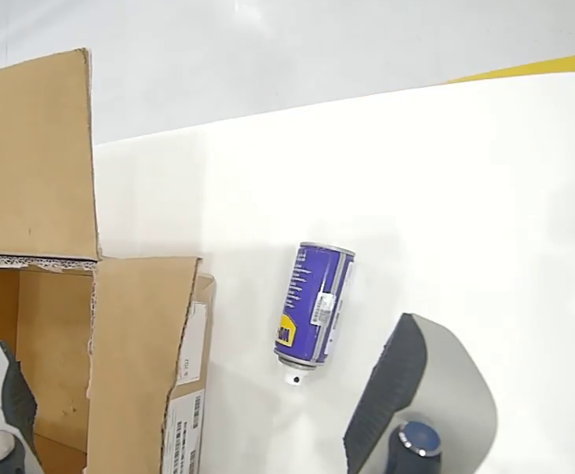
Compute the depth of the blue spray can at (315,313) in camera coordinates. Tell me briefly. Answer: It's roughly 29.3 cm from the lens.
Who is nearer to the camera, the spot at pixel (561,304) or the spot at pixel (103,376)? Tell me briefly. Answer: Looks like the spot at pixel (103,376).
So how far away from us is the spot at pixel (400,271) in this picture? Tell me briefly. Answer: That's 32.5 cm.
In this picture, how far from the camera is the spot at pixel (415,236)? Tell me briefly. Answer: Estimated at 32.7 cm.
